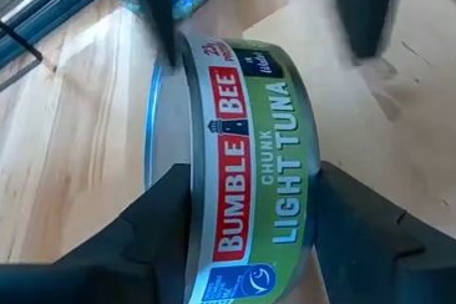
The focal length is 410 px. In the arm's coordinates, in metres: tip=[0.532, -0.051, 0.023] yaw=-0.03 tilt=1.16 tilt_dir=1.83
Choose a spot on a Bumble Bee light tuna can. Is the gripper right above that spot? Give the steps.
Bumble Bee light tuna can: pixel (249, 153)
Where the gripper would land: (251, 184)
Offset right in the picture ≈ 0.009 m
Offset up in the picture ≈ -0.005 m (measured parallel to the ground, though from here the point appears above the landing spot)
Picture right, in the arm's axes = (cos(yaw), sin(yaw)) = (cos(-0.03), sin(-0.03)) = (1.000, -0.030)
Picture up, in the arm's axes = (-sin(yaw), cos(yaw)) = (0.030, 1.000)
Move = offset right * picture right + offset up * picture up = 0.009 * (1.000, -0.030) + (-0.005) * (0.030, 1.000) = (0.009, -0.005) m
Goal = tip + move = (0.532, -0.051) + (0.009, -0.005) = (0.541, -0.056) m
Length of the move = sqrt(0.009^2 + (-0.005)^2) = 0.010 m
Lined up (within 0.02 m)? 0.010 < 0.02, so yes
